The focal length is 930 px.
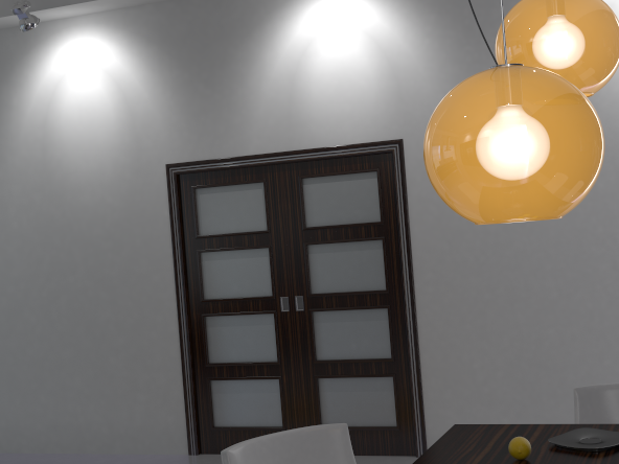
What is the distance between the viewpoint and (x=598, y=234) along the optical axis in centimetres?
547

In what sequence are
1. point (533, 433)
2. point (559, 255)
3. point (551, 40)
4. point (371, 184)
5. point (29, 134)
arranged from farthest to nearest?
point (29, 134) → point (371, 184) → point (559, 255) → point (533, 433) → point (551, 40)

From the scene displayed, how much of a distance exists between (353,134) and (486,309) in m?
1.43

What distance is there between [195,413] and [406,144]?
7.95 ft

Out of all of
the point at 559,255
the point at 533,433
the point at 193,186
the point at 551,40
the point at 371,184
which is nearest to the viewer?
the point at 551,40

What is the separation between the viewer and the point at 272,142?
631 cm

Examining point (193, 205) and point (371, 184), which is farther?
point (193, 205)

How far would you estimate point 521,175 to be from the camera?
1663 millimetres

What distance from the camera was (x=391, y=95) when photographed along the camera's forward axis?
596cm

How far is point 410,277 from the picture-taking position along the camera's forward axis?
595 cm

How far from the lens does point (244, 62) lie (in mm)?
6372

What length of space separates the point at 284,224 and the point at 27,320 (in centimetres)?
224

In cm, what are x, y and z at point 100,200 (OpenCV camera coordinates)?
(-151, -23, 688)

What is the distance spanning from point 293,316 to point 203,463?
3.83 feet

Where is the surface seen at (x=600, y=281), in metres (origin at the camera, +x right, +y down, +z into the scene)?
(1.75, 0.30, 5.48)

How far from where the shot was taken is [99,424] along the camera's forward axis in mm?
6954

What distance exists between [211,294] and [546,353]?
2.36 m

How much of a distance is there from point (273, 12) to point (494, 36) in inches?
60.3

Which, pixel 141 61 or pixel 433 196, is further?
pixel 141 61

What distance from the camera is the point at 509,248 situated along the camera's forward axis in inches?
224

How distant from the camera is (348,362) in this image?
6.16 meters

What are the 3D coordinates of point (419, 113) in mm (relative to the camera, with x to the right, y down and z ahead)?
(706, -760, 5889)

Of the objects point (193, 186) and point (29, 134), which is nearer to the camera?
point (193, 186)
